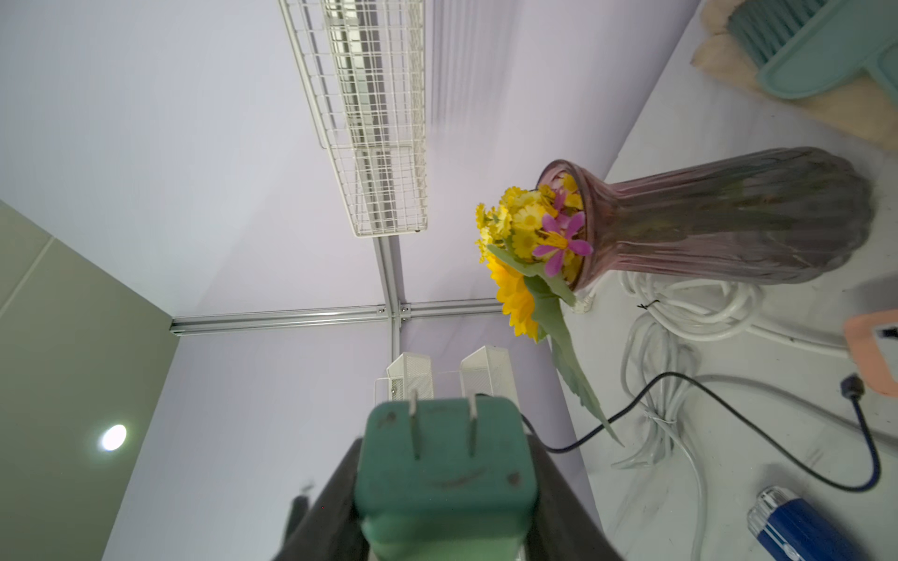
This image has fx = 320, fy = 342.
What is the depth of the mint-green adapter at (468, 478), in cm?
7.0
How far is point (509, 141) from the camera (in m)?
0.493
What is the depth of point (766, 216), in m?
0.231
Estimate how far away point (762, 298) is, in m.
0.298
